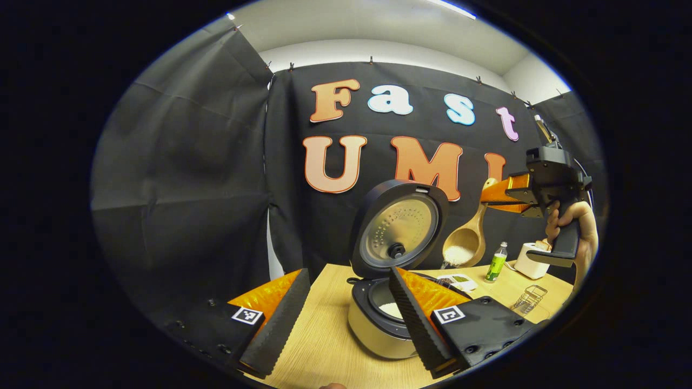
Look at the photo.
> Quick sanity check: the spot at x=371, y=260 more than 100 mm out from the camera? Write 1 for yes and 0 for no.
1
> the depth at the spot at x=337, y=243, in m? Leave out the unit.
0.850
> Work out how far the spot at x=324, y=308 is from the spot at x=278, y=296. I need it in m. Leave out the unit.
0.434
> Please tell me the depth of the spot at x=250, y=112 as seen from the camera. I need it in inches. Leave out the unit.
27.3
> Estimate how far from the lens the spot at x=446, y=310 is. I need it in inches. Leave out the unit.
2.4
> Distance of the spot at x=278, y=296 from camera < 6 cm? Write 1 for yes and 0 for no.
0
